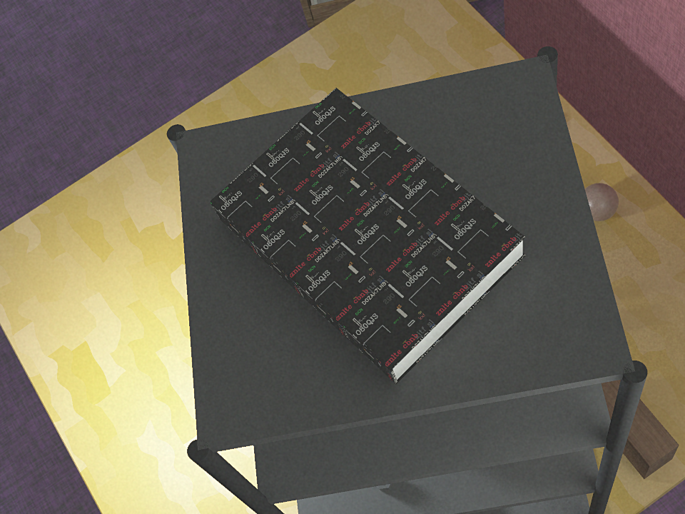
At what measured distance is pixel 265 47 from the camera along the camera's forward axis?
261.5cm

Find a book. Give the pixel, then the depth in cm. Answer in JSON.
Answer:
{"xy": [369, 233], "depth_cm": 83.1}

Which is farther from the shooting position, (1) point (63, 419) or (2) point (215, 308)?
(1) point (63, 419)

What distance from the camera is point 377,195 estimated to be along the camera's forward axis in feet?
2.771

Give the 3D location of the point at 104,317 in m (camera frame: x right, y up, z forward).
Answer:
(-0.373, -0.094, 1.590)

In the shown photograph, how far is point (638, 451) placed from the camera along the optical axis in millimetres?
1293

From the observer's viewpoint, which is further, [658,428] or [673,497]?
[673,497]

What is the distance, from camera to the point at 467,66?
1676 mm

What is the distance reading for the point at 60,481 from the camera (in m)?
2.203

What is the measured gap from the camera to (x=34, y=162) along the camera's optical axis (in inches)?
101.64

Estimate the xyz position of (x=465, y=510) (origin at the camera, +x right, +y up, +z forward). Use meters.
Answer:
(0.140, -0.288, 1.158)

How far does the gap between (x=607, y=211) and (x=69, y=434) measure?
0.860 metres

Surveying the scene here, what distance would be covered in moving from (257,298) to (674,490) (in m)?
1.397

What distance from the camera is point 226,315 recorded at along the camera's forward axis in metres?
0.860

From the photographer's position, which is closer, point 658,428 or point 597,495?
point 597,495

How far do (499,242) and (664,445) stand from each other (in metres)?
0.615

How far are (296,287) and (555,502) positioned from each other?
66.5 centimetres

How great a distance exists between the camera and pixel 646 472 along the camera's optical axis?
131.8 centimetres
